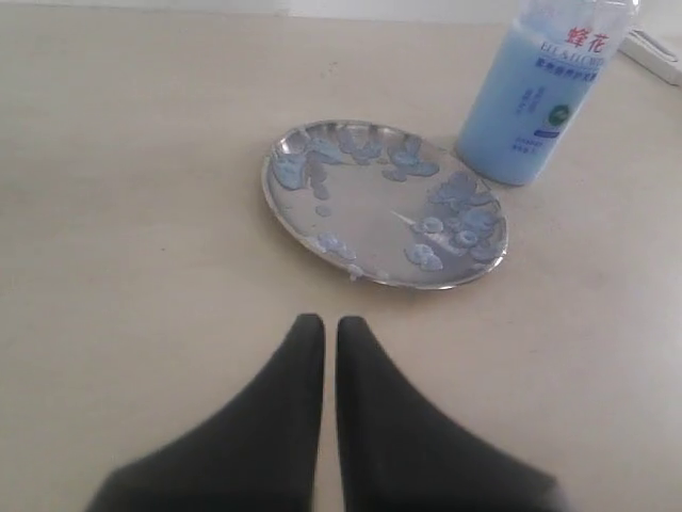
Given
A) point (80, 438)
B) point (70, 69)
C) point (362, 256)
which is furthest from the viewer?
point (70, 69)

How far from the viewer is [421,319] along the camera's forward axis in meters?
0.34

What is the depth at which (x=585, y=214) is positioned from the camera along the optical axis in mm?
487

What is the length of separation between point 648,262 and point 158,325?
398mm

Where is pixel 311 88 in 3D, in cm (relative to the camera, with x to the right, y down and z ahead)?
(-2.8, -14.9, 54.2)

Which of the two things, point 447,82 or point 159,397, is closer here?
point 159,397

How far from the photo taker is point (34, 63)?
1.495 ft

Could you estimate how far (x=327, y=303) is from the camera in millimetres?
335

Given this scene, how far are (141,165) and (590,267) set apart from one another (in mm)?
362

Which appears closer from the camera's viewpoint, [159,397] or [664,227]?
[159,397]

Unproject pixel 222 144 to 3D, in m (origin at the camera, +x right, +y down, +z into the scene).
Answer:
(-0.096, -0.073, 0.435)

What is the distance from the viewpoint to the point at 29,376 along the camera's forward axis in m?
0.26

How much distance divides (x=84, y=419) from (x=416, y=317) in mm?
198

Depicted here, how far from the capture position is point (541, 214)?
470mm

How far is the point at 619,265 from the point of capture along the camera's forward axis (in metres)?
0.44

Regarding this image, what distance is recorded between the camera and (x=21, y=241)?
31.6 cm

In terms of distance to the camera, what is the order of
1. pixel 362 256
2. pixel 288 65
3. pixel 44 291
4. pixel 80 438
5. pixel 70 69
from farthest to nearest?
pixel 288 65
pixel 70 69
pixel 362 256
pixel 44 291
pixel 80 438

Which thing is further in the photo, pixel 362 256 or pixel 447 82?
pixel 447 82

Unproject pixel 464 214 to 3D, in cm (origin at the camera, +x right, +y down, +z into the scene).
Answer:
(10.1, -1.4, 42.3)

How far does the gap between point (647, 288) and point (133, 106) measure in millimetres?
447

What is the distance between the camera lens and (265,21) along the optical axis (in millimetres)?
639

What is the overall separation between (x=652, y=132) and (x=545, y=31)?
352 mm

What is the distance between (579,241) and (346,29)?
0.40m
